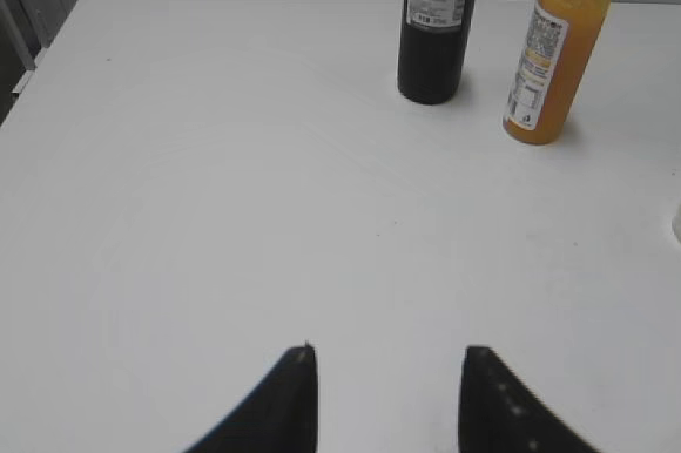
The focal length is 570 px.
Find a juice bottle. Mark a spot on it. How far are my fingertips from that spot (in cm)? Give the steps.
Where the fingertips would meet: at (389, 393), depth ~ 12.0 cm
Juice bottle: at (572, 1), depth ~ 41.9 cm
Forward = object depth - fingertip depth = 41.9 - 12.0 = 29.9 cm
Right of the fingertips ~ 13.7 cm
Down from the fingertips ~ -20.3 cm
Straight-line distance = sqrt(forward**2 + right**2 + down**2) = sqrt(29.9**2 + 13.7**2 + (-20.3)**2) = 38.6 cm
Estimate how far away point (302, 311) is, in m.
0.396
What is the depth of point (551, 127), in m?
0.506
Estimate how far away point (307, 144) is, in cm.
50.3
